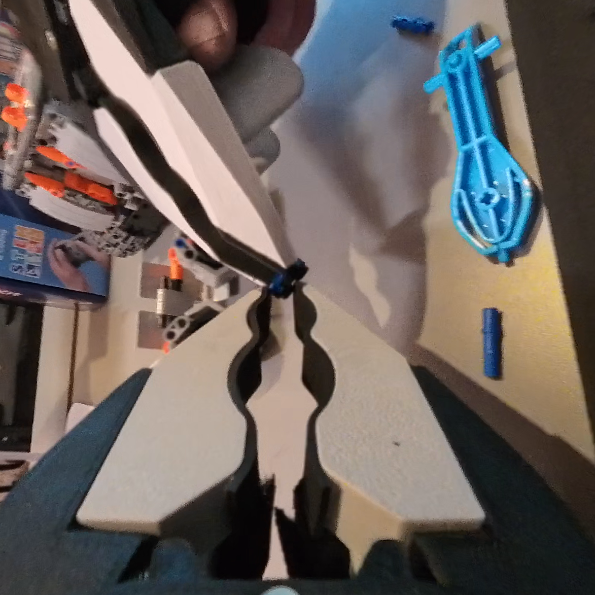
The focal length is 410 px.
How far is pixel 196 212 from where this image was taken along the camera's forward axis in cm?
15.3

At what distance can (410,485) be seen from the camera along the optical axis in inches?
2.62

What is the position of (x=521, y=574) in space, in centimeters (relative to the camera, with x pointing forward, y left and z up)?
(5.5, -3.1, -3.9)

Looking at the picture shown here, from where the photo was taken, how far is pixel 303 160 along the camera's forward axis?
0.238m

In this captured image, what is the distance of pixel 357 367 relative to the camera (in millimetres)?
94

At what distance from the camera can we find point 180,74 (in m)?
0.118

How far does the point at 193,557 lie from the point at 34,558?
2.3 centimetres

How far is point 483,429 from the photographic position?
0.078 metres

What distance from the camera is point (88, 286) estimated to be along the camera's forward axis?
1.368 feet

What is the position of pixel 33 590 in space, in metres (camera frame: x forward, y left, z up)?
(0.051, 0.036, -0.040)

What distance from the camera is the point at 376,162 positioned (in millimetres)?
199

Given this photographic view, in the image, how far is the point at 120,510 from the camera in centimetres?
6.1

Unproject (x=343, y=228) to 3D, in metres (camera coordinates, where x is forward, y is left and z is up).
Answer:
(0.207, -0.023, 0.033)
